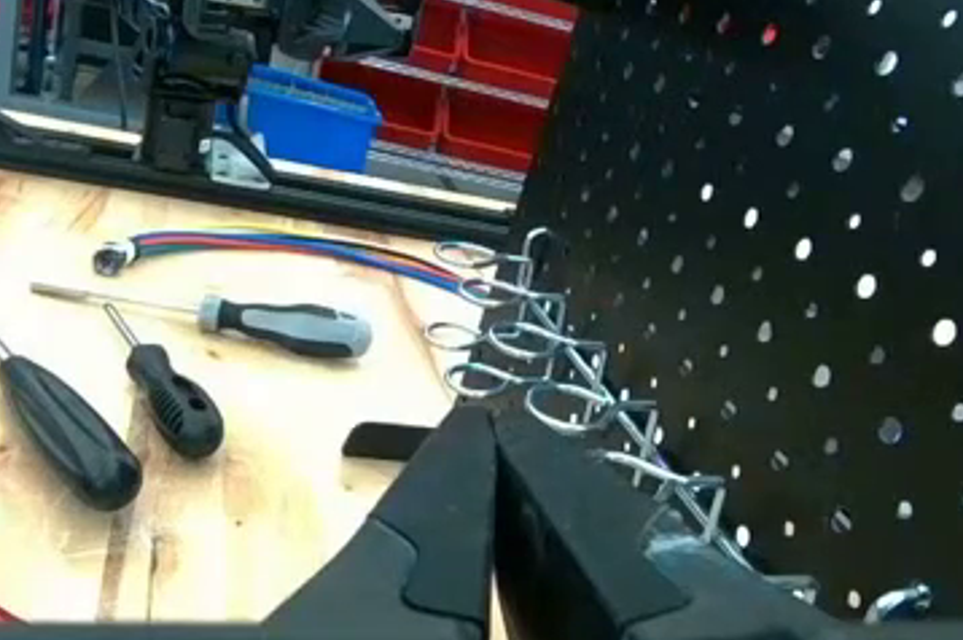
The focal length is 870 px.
how much distance between gripper fingers and the ribbed black handle at x=178, y=404
(Unit: mm) A rough figure will do. Digits only. Answer: 304
Does the end effector need a leftward or rightward shift to align with the black-handled screwdriver at x=79, y=439? Answer: left
how far forward along the gripper's pointing direction is the black-handled screwdriver at x=79, y=439 relative to the finger tips
(Unit: mm) A rough figure will do. Digits only. Answer: 205
I want to point straight at the black-handled screwdriver at x=79, y=439. In my camera view, up or down? Answer: down
